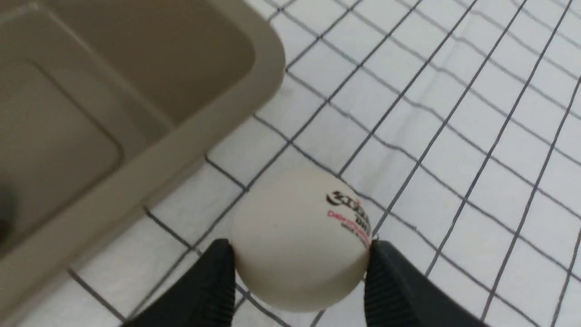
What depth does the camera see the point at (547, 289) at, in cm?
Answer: 26.4 centimeters
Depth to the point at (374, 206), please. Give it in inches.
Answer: 10.5 inches
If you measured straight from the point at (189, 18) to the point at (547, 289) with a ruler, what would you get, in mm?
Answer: 273 millimeters
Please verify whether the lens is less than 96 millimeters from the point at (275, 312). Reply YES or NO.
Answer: NO
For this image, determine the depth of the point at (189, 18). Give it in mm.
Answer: 219 millimeters
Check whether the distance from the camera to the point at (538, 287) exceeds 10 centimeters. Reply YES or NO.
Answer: YES
